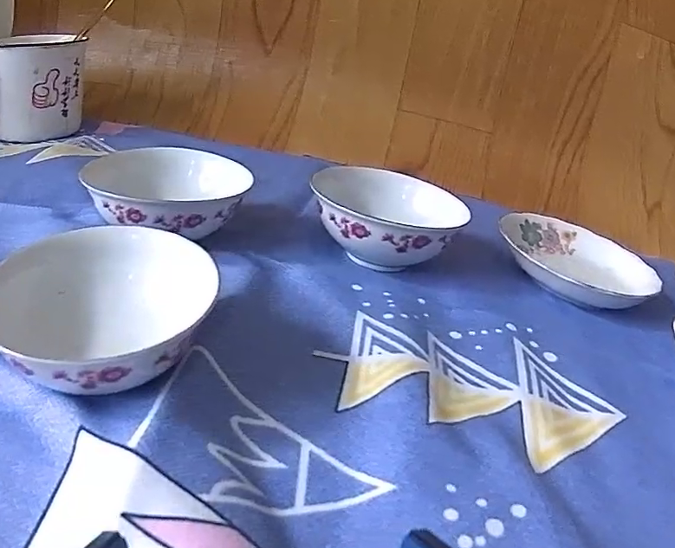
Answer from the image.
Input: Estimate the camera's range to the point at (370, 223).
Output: 13.1 in
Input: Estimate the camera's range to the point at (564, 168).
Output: 23.1 in
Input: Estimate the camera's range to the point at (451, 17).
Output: 21.8 in
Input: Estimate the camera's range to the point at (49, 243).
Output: 10.0 in
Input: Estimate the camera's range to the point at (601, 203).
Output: 22.9 in
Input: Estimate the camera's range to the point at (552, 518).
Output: 8.3 in
